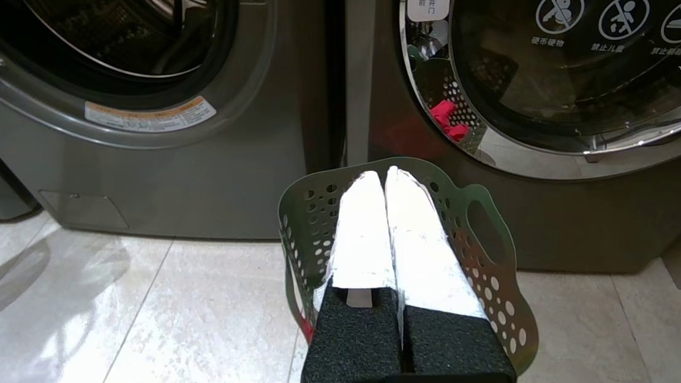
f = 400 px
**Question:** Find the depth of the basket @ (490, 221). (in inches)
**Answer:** 20.6

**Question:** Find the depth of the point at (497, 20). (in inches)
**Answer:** 19.0

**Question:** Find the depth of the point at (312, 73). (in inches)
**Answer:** 24.2

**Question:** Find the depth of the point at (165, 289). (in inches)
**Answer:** 32.8

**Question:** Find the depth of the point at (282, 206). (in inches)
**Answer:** 23.7

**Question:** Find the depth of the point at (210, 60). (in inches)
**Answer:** 24.6

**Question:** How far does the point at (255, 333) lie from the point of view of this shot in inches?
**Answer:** 30.1

